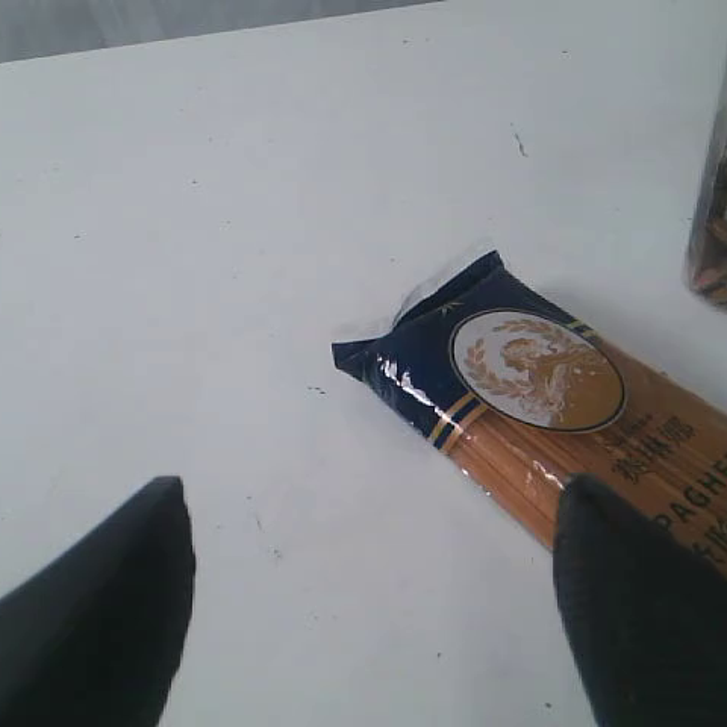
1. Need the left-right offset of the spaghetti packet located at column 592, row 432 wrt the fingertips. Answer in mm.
Right 77 mm
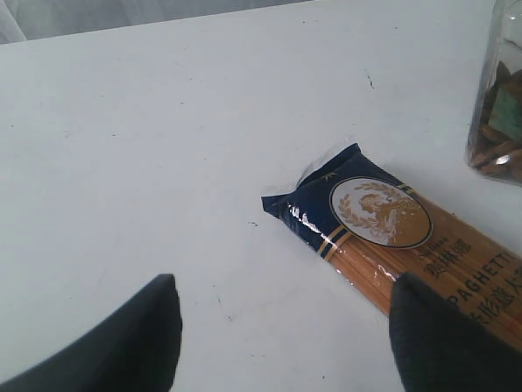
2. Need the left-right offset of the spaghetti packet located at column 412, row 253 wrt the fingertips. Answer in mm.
Right 77 mm
